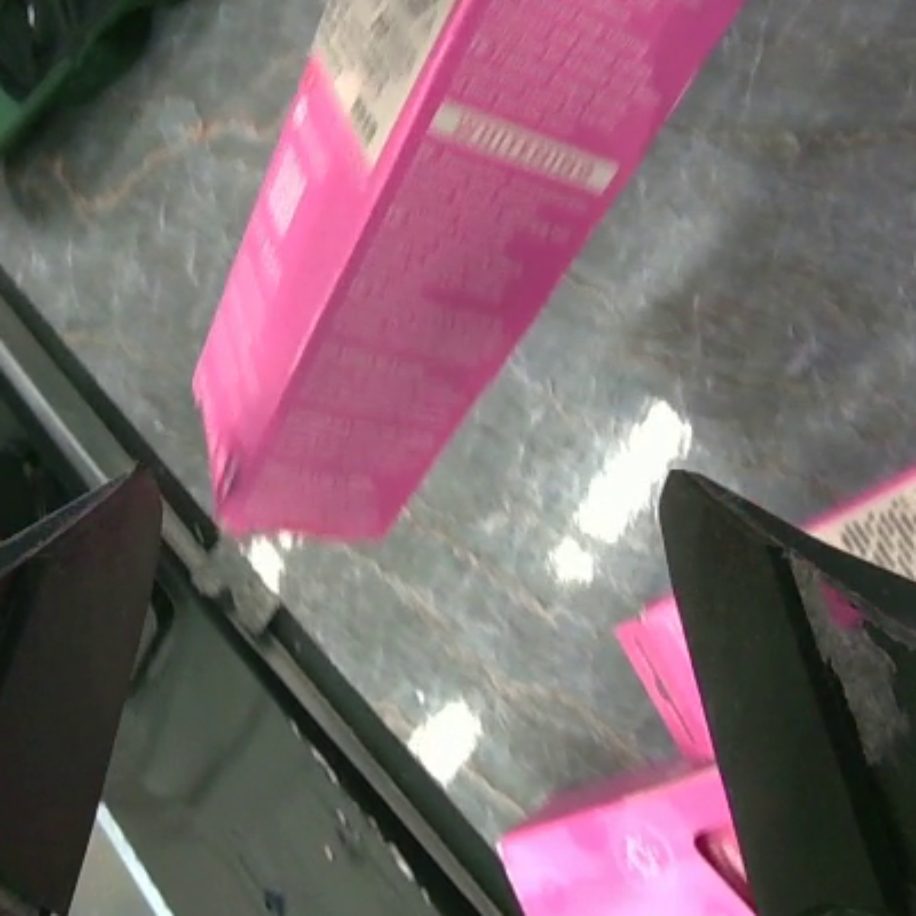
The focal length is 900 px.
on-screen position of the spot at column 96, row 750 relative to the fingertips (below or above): Below.
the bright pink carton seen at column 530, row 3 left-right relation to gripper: Right.
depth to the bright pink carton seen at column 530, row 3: 4.1 inches.
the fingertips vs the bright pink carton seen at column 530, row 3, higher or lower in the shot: Lower.
